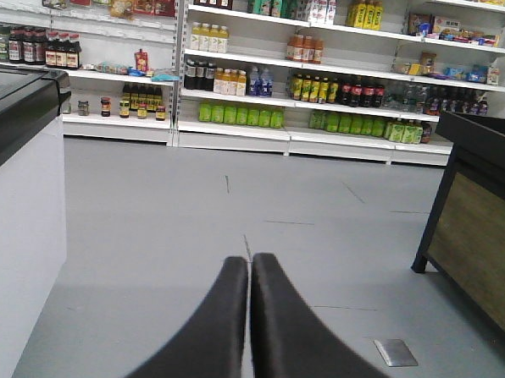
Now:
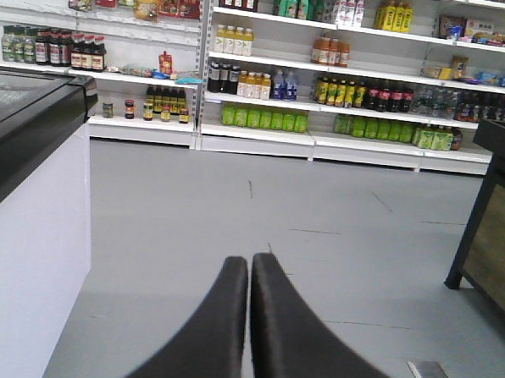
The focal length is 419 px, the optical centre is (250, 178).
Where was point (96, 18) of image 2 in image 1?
[70, 16]
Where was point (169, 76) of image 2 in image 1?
[145, 73]
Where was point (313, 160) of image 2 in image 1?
[289, 155]
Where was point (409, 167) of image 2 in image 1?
[381, 160]
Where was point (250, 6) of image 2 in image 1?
[225, 4]
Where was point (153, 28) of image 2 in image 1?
[129, 26]
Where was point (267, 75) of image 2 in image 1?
[242, 72]
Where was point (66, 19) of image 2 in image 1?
[40, 17]
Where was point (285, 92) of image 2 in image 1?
[260, 89]
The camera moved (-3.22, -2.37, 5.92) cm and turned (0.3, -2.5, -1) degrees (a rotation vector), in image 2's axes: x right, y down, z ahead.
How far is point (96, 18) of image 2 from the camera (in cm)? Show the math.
Match in image 1: (70, 16)
Lens distortion: small
Without the rotation = (70, 16) rotated by (-0.3, 2.5, 1) degrees = (94, 18)
Parallax in x = 94 − 96 = -2 px, too small to triangulate
Depth by eye ≈ 305.7 cm
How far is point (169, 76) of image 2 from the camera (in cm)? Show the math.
Match in image 1: (145, 73)
Lens distortion: small
Without the rotation = (145, 73) rotated by (-0.3, 2.5, 1) degrees = (166, 75)
Parallax in x = 166 − 169 = -3 px, too small to triangulate
Depth by eye ≈ 307.3 cm
